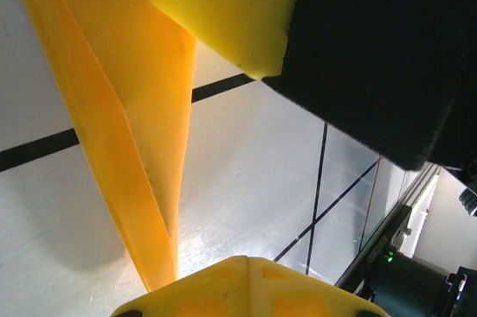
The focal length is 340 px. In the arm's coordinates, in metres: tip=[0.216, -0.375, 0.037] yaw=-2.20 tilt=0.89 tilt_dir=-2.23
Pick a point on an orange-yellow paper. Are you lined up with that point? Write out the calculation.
Orange-yellow paper: pixel (120, 58)
Going straight down, the gripper lands at: (180, 232)
Error right in the image ≈ -0.011 m
Error up in the image ≈ 0.058 m
Image right, in the arm's axes = (cos(yaw), sin(yaw)) = (cos(-2.20), sin(-2.20)) = (-0.589, -0.808)
Image up, in the arm's axes = (-sin(yaw), cos(yaw)) = (0.808, -0.589)
Move = error right × image right + error up × image up = -0.011 × (-0.589, -0.808) + 0.058 × (0.808, -0.589) = (0.053, -0.025) m
Target = tip + move = (0.216, -0.375) + (0.053, -0.025) = (0.269, -0.400) m
Distance to move = √(0.053² + (-0.025)²) = 0.059 m
Lined up (within 0.02 m)? 0.059 ≥ 0.02, so no
